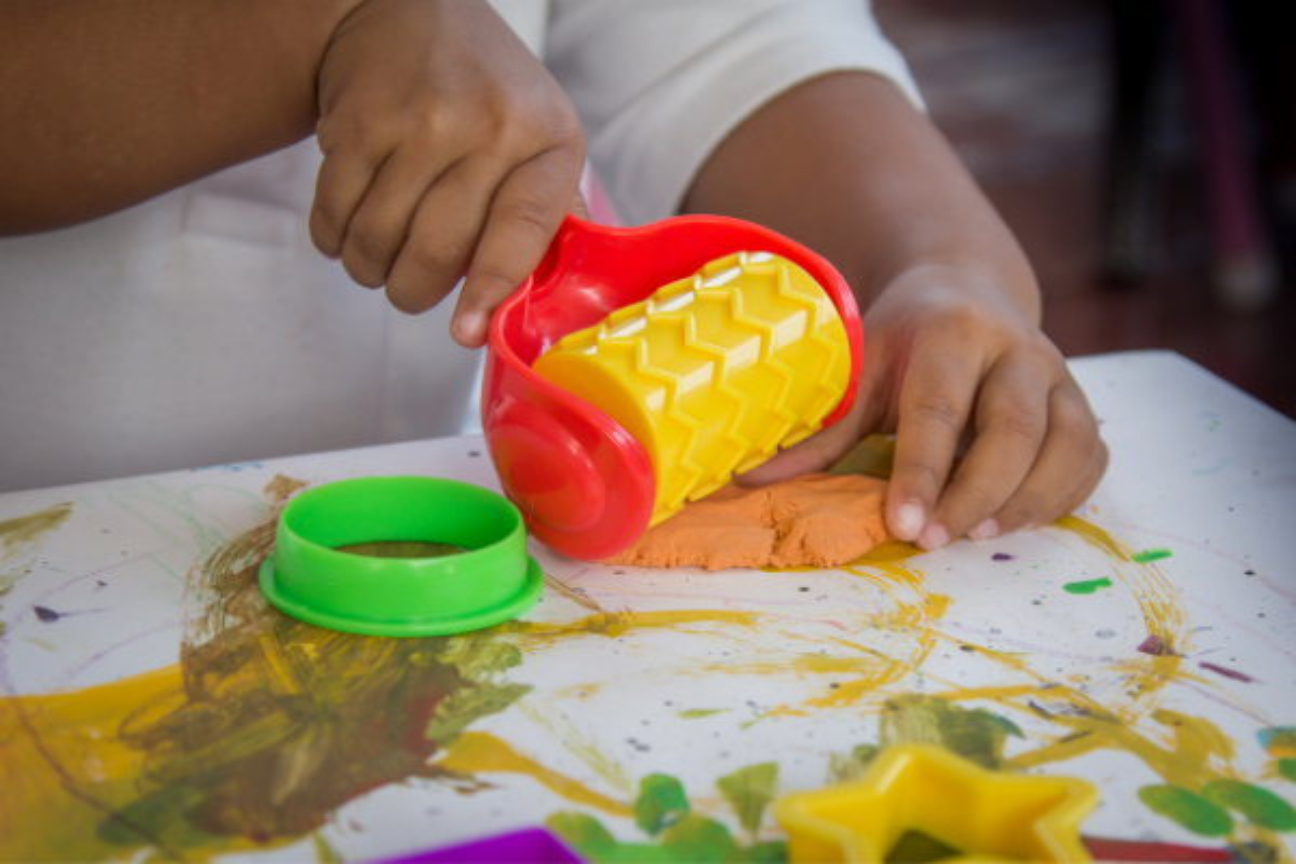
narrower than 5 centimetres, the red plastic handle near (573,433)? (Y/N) N
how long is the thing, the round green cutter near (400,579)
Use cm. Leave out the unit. 5.3
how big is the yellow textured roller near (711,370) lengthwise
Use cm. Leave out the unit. 6.3
